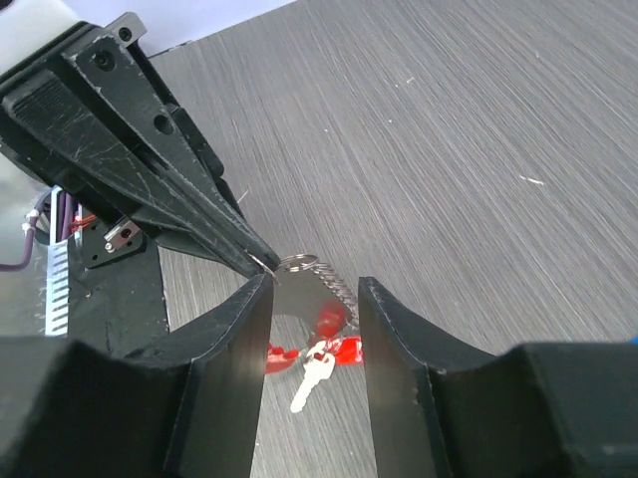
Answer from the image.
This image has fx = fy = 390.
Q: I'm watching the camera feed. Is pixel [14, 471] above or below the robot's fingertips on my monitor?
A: Pixel [14, 471] appears below the robot's fingertips in the camera image.
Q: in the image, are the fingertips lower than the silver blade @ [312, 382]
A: No.
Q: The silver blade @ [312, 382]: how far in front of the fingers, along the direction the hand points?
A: Around 0.032 metres to go.
